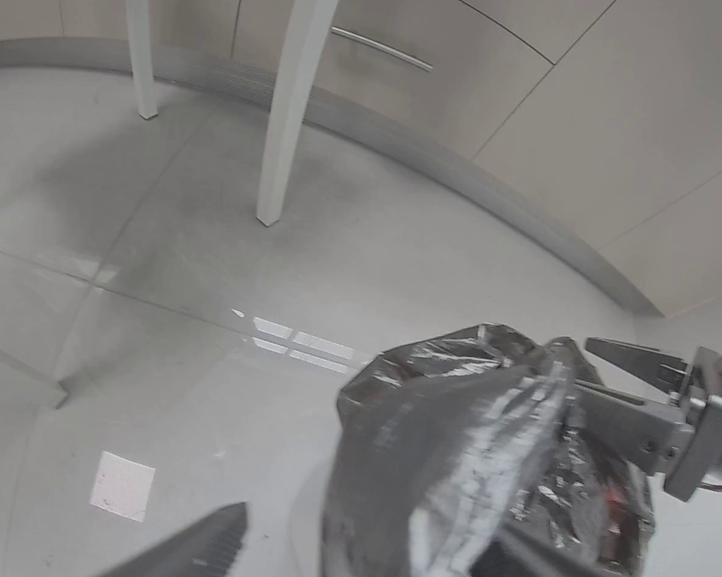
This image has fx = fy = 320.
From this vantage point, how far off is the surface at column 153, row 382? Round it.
31cm.
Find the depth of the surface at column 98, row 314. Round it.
32cm.
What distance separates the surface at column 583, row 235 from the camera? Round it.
62cm.
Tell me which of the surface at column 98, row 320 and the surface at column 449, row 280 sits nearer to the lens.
The surface at column 98, row 320.
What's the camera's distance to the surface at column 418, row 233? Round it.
58cm.
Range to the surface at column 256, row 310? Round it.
40cm.
